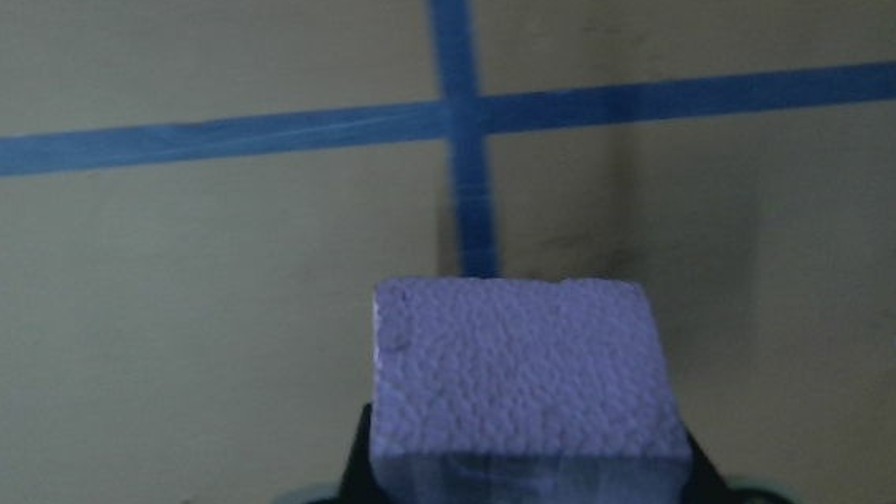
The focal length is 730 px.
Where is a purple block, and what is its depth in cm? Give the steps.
Pixel: (528, 428)
Edge pixels: (374, 413), (677, 413)
Size in the image = 677 - 374 = 303 px
True size ~ 5.0 cm
Distance = focal length * true size / size in the image = 730 * 5.0 / 303 = 12.0 cm
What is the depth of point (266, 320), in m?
0.20
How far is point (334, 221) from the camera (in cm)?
19.3
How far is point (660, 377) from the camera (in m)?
0.13
